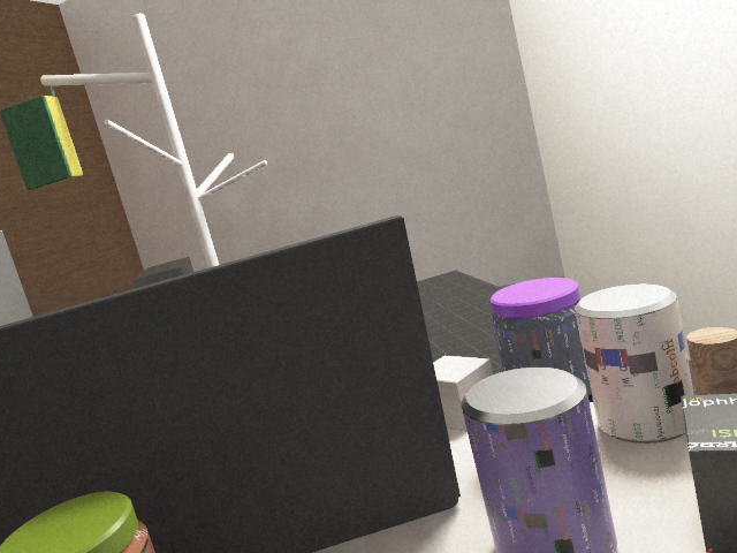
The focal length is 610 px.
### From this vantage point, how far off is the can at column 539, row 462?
roughly 0.352 m

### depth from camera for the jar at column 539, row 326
roughly 0.574 m

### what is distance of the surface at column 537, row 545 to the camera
roughly 0.365 m

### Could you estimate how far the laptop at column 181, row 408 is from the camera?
roughly 0.396 m

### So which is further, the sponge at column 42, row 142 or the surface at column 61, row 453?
the sponge at column 42, row 142

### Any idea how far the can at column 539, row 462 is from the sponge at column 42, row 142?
roughly 0.750 m

